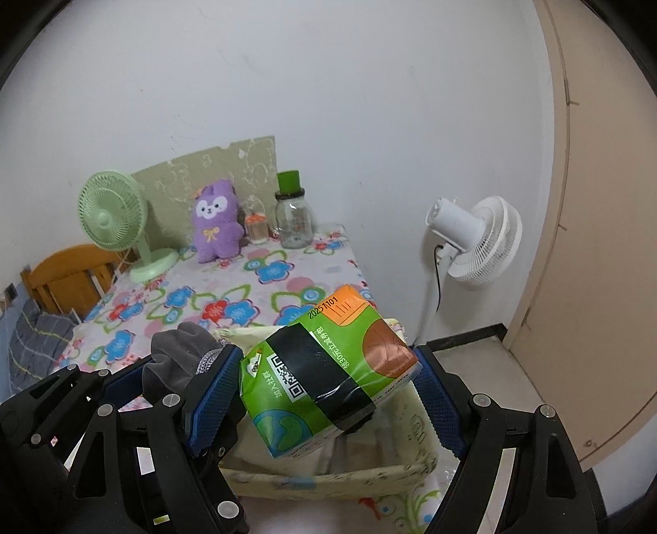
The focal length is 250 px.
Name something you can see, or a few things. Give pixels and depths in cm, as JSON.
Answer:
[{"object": "green tissue pack", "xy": [325, 374], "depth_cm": 9.6}]

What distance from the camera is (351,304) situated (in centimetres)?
11.4

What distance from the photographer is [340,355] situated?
0.326 ft

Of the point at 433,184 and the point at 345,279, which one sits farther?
the point at 433,184

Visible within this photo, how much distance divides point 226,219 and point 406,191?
1.700 ft

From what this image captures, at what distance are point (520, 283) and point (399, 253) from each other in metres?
0.70

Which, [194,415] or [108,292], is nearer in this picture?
[194,415]

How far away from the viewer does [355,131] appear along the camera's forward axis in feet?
1.96

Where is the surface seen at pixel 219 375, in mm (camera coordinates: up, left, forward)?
(-36, 41, 87)

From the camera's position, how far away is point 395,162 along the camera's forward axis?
654 mm

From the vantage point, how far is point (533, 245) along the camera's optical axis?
843 millimetres

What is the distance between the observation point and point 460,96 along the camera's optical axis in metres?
0.54

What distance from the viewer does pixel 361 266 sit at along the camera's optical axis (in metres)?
0.83

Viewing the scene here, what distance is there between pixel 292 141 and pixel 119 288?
63.6 cm

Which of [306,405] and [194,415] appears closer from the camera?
[194,415]

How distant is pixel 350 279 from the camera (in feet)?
1.60

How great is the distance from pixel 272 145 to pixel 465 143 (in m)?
0.59

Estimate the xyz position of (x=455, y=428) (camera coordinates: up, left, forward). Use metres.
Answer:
(-0.047, -0.041, 0.063)
